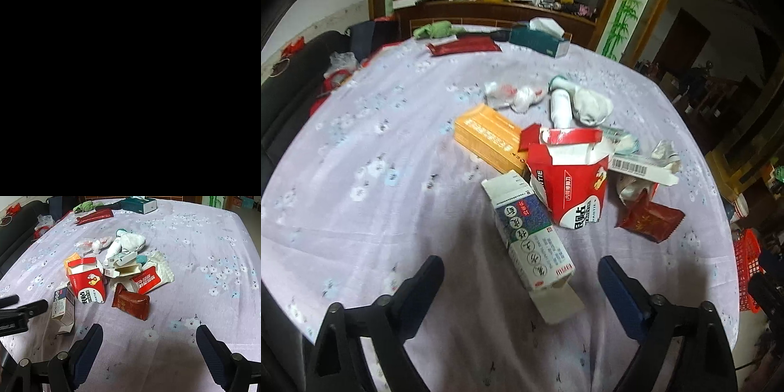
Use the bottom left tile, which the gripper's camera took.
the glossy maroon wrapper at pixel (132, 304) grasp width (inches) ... 1.5
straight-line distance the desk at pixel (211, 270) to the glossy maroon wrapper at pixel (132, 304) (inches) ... 8.4
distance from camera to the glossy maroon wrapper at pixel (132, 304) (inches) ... 9.4
